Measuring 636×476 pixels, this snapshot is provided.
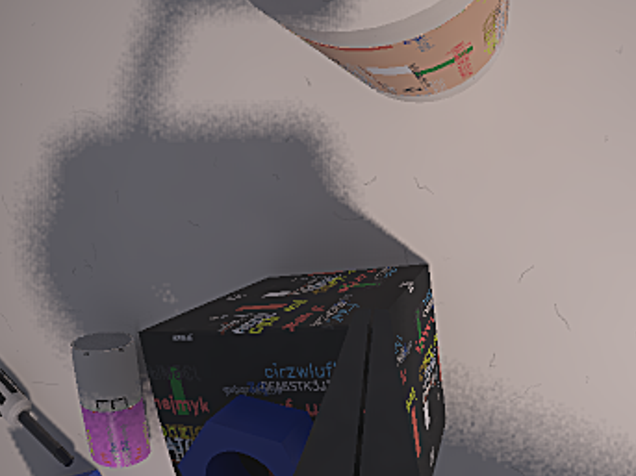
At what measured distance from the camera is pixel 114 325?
0.25 metres

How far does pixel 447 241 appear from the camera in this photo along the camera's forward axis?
0.19 metres

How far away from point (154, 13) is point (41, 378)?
0.719 ft

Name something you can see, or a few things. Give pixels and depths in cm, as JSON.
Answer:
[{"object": "screwdriver", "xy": [15, 408], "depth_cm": 27.4}, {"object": "battery", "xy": [112, 399], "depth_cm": 22.5}, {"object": "nut", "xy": [227, 473], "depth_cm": 12.3}, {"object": "box", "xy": [290, 358], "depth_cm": 12.1}]

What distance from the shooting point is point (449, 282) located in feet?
0.63

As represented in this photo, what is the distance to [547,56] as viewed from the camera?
6.74 inches

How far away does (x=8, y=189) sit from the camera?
0.28 meters

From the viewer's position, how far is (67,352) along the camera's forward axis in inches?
10.65

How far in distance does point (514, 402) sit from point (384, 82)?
13.4 cm

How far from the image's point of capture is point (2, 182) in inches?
10.93

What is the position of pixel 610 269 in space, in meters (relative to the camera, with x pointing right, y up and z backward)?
(0.110, -0.012, -0.171)

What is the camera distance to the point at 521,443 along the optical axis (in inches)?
7.47

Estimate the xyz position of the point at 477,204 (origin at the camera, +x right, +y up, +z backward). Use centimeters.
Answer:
(6.0, 1.3, -18.7)
